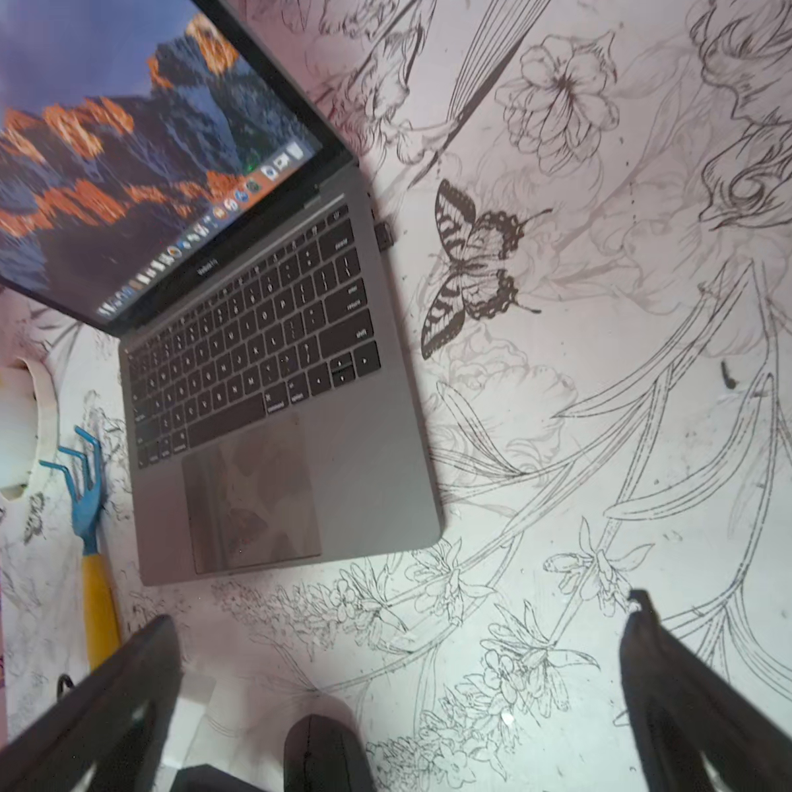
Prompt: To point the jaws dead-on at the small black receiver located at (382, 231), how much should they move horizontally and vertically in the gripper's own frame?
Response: left: 0.4 in, up: 1.9 in

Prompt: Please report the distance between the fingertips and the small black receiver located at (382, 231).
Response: 8.5 in

